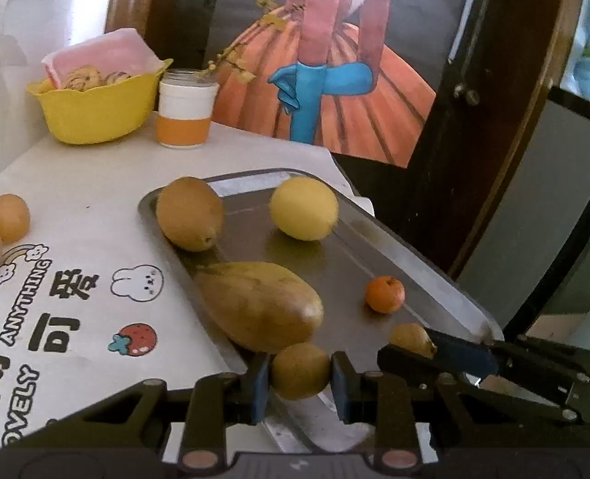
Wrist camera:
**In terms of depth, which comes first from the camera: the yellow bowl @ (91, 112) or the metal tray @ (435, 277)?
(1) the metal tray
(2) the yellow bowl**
1

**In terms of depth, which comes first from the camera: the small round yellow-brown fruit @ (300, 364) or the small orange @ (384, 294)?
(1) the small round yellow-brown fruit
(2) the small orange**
1

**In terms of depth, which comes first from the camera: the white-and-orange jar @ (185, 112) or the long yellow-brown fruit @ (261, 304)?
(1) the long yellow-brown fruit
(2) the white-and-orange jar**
1

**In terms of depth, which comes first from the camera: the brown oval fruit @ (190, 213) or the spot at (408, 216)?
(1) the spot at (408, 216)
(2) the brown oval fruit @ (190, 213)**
2

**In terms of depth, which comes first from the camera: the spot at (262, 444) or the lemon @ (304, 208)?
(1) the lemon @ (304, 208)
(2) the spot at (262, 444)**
2

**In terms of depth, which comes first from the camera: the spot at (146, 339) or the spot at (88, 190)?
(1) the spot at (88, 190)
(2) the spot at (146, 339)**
2

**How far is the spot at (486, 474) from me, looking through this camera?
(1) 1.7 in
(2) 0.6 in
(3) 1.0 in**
1

